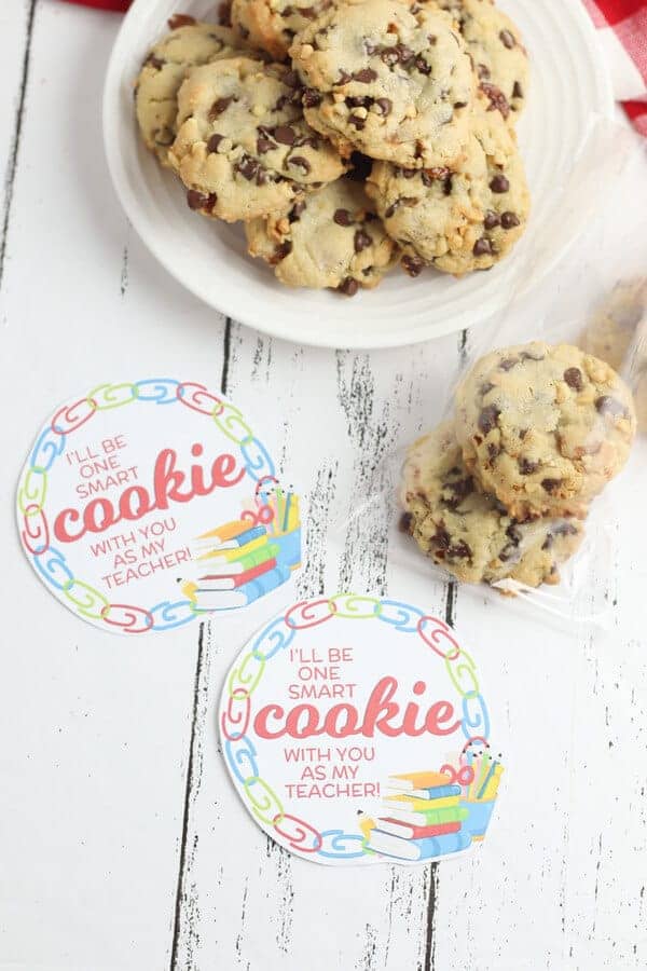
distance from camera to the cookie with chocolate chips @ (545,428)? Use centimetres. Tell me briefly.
Depth: 48.5 centimeters.
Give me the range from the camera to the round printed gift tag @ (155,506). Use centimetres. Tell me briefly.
Roughly 54.0 centimeters from the viewpoint.
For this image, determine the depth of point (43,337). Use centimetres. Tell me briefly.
Around 54.8 centimeters.
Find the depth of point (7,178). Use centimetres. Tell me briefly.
55.3 centimeters from the camera.
